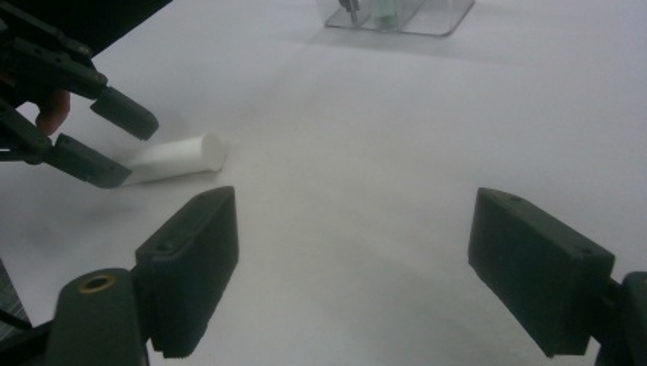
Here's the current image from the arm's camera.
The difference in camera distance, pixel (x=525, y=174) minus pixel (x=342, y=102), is -7.5 cm.
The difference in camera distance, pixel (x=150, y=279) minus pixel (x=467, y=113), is -14.2 cm.
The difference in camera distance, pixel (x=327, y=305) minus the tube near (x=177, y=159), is -7.0 cm.
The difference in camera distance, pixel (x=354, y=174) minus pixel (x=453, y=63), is -3.5 cm.
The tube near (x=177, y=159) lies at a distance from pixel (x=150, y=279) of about 18.2 cm.
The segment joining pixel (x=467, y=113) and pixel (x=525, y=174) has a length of 5.5 cm.
